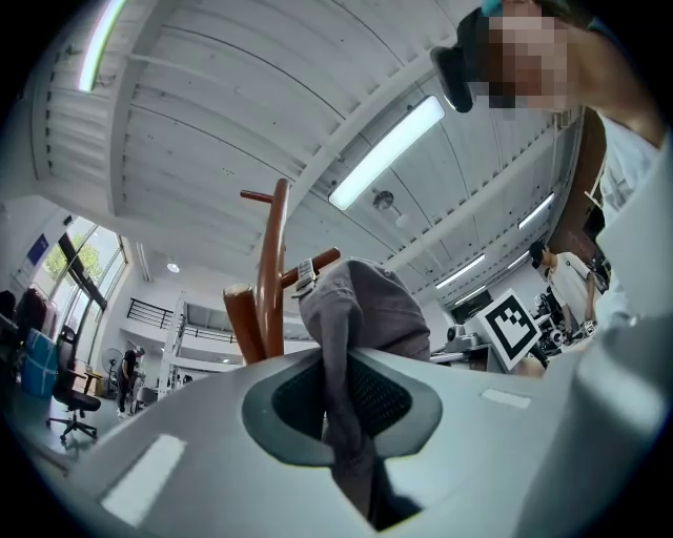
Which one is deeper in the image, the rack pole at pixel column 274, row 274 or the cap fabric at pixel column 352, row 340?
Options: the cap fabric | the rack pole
the rack pole
